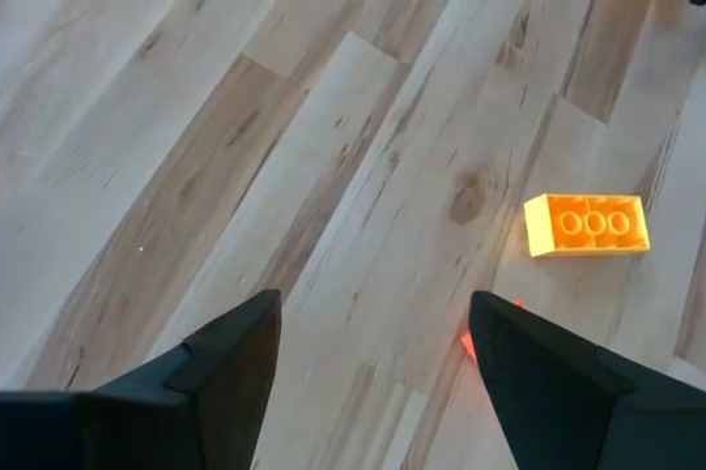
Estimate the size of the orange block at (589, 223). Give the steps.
Real span ≈ 6.8 cm
Endpoints: (527, 226), (645, 222)
Apparent span = √((645 − 527)² + (226 − 222)²) = 118 px
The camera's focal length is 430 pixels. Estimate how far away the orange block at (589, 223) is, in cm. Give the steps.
Depth = focal length × real span ÷ apparent span = 430 × 6.8 ÷ 118 = 24.8 cm
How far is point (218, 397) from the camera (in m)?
0.065
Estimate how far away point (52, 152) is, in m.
0.202
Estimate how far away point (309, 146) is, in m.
0.231
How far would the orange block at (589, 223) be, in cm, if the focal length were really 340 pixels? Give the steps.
Depth = focal length × real span ÷ apparent span = 340 × 6.8 ÷ 118 = 19.6 cm
